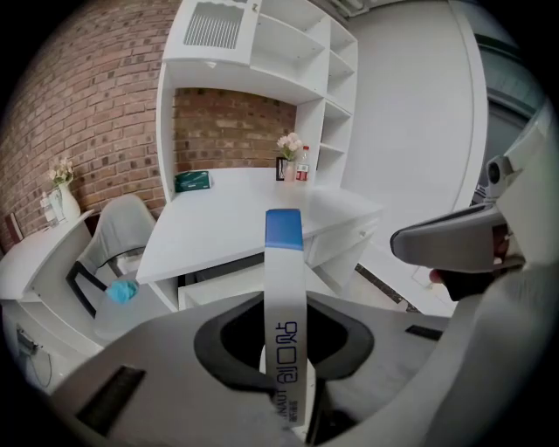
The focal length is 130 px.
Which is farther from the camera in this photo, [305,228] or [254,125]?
[254,125]

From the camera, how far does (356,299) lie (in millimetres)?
892

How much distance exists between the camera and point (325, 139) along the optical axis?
0.861 meters

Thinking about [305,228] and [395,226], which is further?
[395,226]

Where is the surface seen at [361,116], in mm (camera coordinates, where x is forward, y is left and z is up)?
(861, -741, 960)

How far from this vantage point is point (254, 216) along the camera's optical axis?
0.354 m

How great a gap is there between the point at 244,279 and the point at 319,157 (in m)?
1.009

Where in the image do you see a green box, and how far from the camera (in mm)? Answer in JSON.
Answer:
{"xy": [192, 182], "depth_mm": 518}

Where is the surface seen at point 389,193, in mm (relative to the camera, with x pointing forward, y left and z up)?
(845, -889, 240)

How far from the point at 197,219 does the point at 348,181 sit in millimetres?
1290

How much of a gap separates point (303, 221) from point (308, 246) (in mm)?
83

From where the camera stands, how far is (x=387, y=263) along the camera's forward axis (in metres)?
0.908

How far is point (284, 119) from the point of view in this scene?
2.478 feet

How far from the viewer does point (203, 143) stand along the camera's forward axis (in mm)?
597

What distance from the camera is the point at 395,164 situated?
2.508 ft

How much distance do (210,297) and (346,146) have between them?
1.052 meters

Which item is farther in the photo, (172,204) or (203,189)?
(203,189)

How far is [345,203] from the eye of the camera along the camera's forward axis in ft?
1.786
